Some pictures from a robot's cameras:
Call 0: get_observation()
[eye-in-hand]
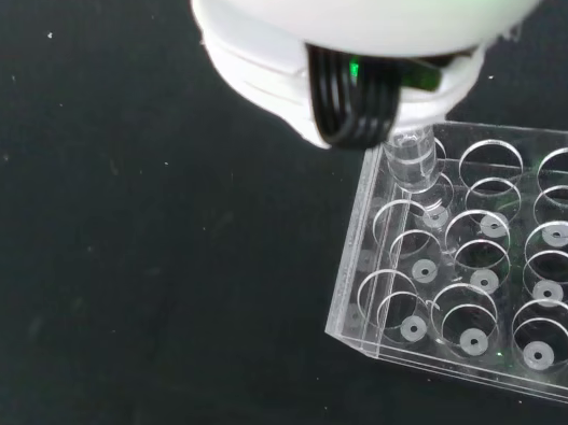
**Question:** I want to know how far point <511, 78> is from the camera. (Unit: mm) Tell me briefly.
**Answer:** Around 298 millimeters.

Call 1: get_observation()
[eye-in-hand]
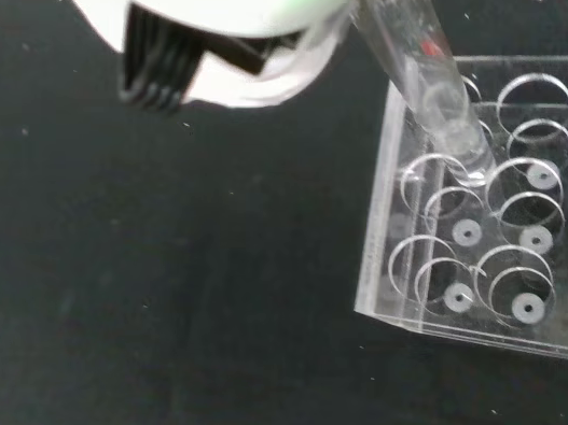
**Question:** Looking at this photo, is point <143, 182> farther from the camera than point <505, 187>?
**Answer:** yes

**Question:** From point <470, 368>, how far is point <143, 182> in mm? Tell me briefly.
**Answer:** Just about 172 millimeters.

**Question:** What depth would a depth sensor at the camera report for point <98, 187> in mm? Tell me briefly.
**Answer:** It's roughly 331 millimeters from the lens.

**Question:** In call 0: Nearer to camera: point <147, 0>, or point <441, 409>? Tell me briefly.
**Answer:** That's point <441, 409>.

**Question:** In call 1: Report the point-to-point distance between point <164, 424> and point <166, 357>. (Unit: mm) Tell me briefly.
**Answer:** It comes to 28 millimeters.

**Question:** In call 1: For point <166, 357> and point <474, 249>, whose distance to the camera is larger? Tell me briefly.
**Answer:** Probably point <166, 357>.

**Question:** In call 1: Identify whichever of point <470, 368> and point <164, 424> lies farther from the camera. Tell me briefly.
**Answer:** Point <164, 424> lies farther out.

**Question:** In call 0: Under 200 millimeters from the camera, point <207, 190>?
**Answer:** no

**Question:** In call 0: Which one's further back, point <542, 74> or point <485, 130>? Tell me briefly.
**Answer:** Point <542, 74>.

